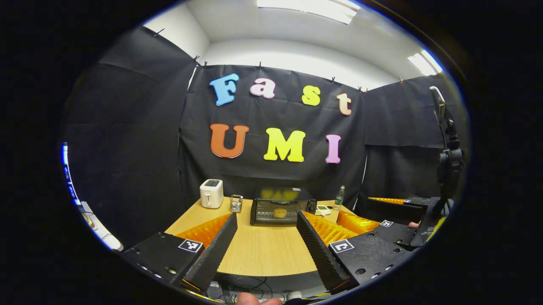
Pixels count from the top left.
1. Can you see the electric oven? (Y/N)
Y
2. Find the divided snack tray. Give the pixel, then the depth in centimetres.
Not in the image
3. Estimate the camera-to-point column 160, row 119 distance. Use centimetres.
~63.6 cm
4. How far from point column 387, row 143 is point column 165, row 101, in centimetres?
~185.2 cm
